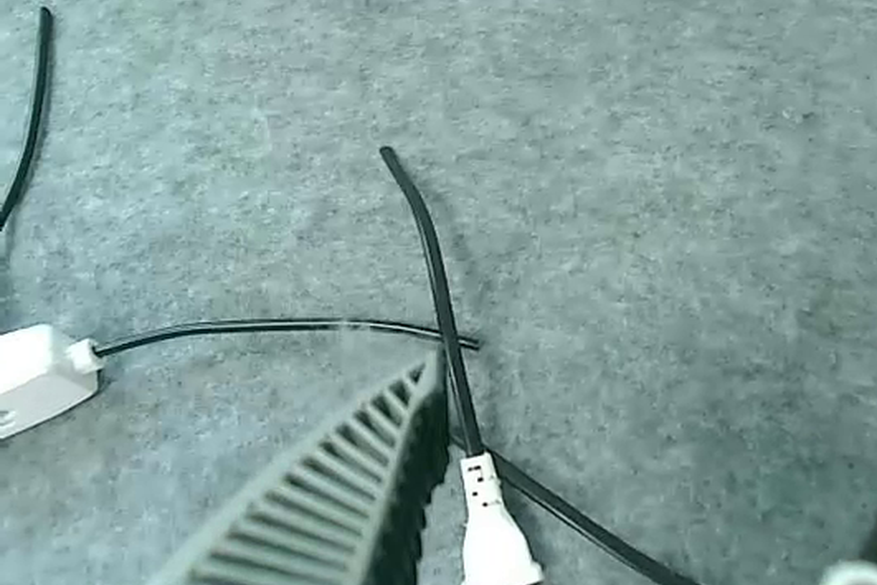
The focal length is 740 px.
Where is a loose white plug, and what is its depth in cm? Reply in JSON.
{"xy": [497, 547], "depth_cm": 21.5}
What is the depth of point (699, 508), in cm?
22.7
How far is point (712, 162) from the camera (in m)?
0.271
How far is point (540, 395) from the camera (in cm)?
24.3
